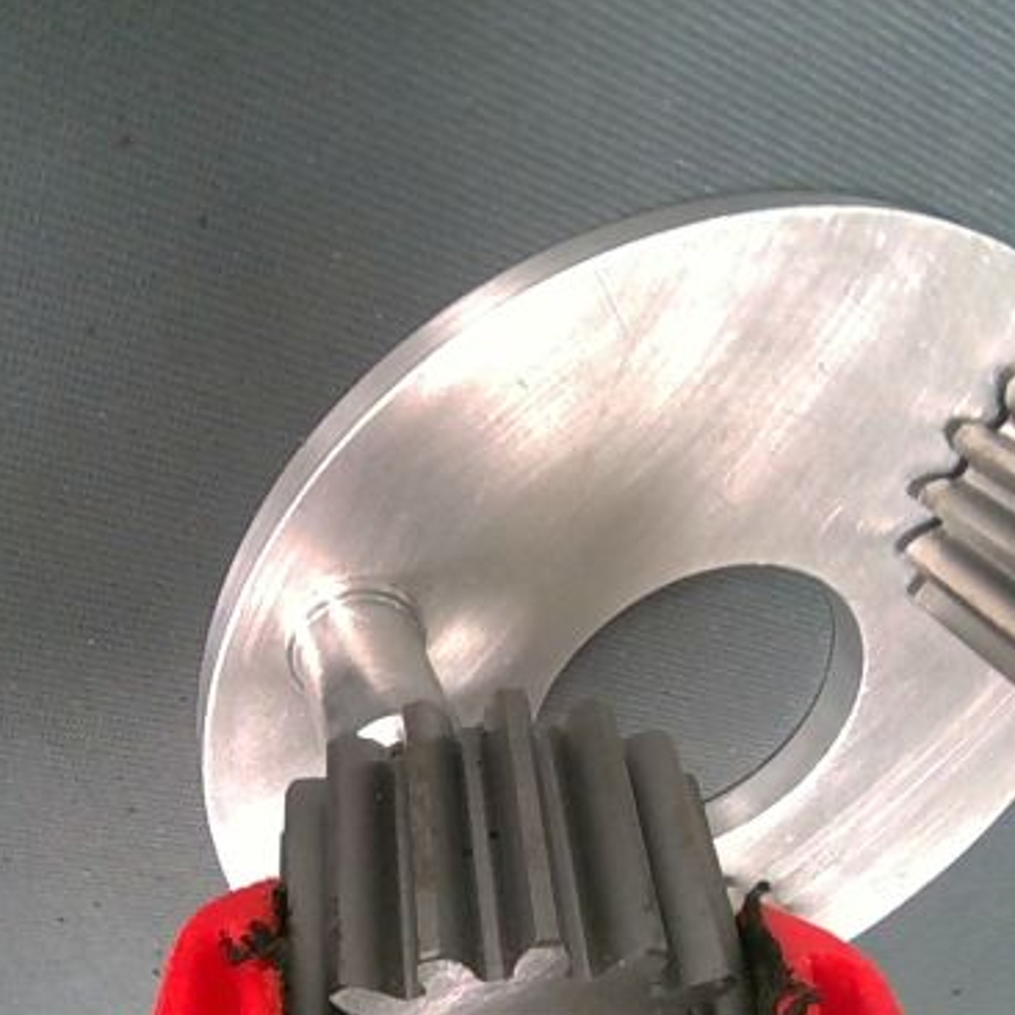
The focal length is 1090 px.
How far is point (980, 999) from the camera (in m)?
0.235
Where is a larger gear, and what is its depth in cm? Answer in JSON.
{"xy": [518, 955], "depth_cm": 8.0}
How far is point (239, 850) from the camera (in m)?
0.146
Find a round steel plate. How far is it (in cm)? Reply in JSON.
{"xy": [701, 388], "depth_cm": 12.1}
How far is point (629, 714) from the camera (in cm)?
15.8
